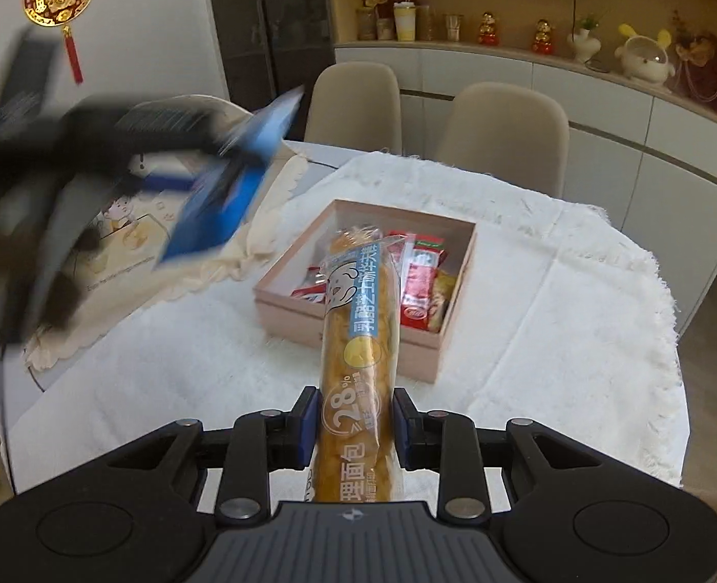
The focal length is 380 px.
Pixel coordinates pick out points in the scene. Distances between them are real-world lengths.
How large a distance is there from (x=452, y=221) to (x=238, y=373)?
310 millimetres

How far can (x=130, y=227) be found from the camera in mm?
480

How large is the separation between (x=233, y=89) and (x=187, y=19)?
54.1cm

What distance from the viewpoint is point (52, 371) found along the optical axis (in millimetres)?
412

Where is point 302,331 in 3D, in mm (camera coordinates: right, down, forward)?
(-59, 42, 402)

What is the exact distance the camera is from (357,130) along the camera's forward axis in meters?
1.399

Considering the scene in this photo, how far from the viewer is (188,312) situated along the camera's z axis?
47.2 centimetres

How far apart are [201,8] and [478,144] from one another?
1.783 m

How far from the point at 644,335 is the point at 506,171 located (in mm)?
738

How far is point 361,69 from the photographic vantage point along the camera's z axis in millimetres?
1306

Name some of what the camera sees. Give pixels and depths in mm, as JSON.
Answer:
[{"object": "bread stick", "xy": [357, 338], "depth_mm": 135}, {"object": "box", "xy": [443, 337], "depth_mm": 329}, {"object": "worktop", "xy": [552, 328], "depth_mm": 399}]

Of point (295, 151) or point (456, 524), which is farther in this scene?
point (295, 151)

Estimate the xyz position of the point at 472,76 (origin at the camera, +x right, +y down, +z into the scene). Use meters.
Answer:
(0.406, -0.769, 1.160)

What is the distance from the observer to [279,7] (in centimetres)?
149.0

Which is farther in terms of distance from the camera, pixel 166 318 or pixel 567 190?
pixel 567 190

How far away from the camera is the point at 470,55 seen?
3.668ft

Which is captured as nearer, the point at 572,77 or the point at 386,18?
the point at 572,77

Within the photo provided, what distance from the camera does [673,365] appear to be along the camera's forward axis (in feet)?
1.090
